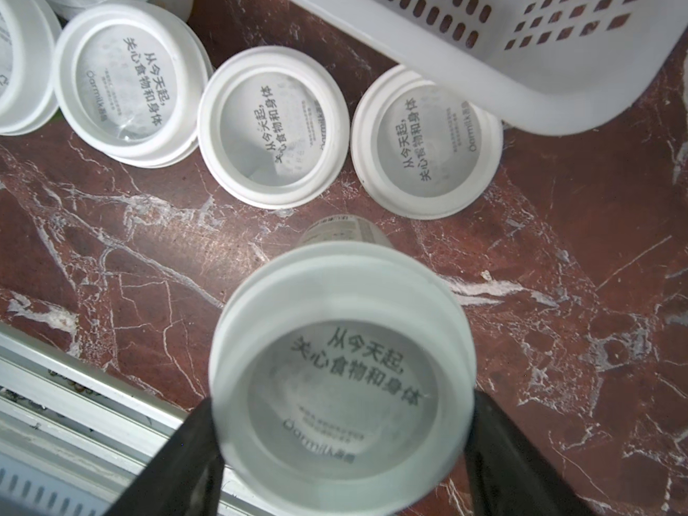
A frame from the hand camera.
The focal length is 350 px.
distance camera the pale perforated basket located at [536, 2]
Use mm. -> approximately 201 millimetres
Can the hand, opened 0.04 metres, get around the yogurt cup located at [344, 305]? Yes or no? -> no
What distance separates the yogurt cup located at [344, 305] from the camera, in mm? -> approximately 77 millimetres
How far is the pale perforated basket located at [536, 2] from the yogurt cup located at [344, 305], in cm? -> approximately 20.9 centimetres
